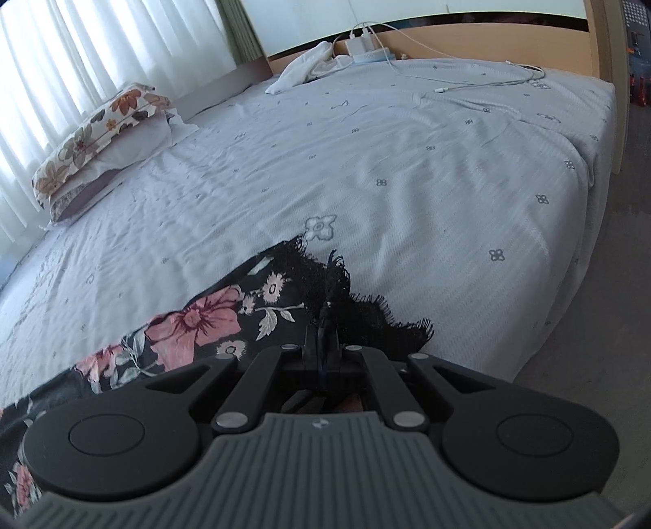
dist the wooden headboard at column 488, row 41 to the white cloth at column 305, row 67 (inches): 24
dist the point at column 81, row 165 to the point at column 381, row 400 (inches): 52
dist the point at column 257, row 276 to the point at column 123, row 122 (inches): 44
